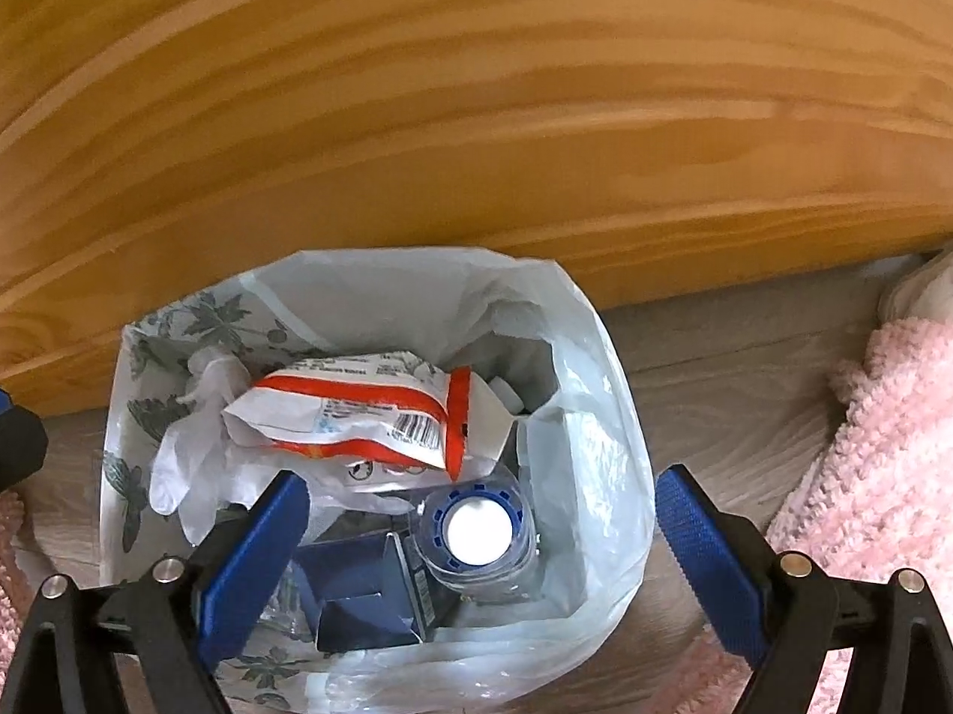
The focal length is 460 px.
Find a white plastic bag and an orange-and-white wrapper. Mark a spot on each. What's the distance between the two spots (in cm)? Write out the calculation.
White plastic bag: at (600, 387), depth ~ 17.4 cm
Orange-and-white wrapper: at (367, 417), depth ~ 22.9 cm
Gap across the image ~ 10.6 cm
Depth gap = 22.9 - 17.4 = 5.5 cm
Total distance = sqrt(gap across the image**2 + depth gap**2) = sqrt(10.6**2 + 5.5**2) = 11.9 cm
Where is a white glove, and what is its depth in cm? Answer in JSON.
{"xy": [202, 447], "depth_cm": 22.3}
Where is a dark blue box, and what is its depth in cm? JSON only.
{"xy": [360, 590], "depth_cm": 19.8}
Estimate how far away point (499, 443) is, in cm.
26.6
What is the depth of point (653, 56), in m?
0.13
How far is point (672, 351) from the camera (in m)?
0.38
